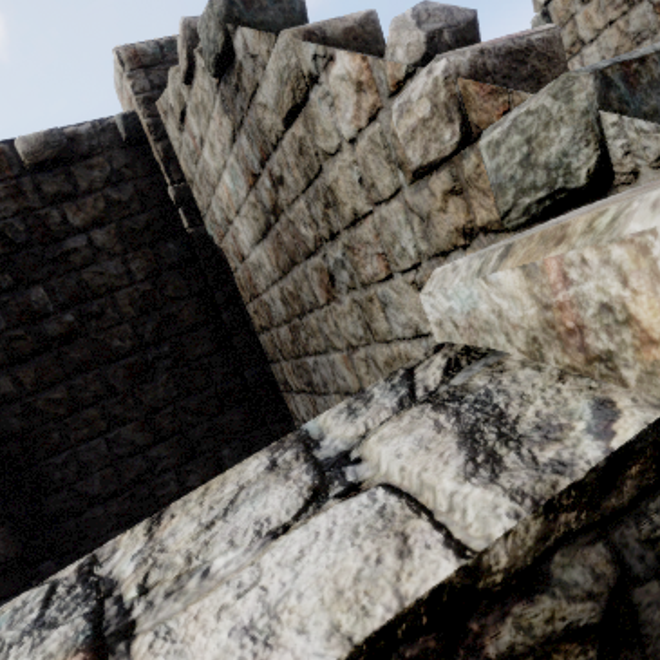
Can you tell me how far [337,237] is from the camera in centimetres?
508

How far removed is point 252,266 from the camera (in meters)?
7.98

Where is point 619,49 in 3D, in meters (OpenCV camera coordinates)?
(3.80, -3.59, 7.77)

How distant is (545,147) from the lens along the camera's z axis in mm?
2542

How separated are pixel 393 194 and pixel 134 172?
6912mm

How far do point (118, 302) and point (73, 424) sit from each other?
1969 millimetres

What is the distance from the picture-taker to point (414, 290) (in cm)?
416

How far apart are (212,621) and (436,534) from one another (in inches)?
13.3

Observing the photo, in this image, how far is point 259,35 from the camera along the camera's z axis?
512 cm

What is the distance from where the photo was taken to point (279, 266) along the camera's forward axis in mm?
6846

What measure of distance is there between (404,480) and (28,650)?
647mm

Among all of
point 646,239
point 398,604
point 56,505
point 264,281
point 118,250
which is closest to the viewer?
point 398,604

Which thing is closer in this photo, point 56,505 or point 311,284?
point 311,284

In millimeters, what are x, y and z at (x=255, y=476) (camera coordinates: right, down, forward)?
(-143, 295, 1145)

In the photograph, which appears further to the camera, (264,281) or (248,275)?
(248,275)

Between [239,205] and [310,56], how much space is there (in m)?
3.15

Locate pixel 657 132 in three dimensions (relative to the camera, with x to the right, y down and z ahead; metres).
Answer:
(1.21, -0.72, 2.14)

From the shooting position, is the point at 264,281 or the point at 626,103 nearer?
the point at 626,103

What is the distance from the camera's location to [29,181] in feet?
31.1

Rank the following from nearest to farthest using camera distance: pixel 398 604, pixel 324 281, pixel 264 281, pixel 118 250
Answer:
pixel 398 604, pixel 324 281, pixel 264 281, pixel 118 250

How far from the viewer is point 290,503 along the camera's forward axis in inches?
38.6

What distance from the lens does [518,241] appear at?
3.76 feet

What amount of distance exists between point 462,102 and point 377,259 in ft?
5.27
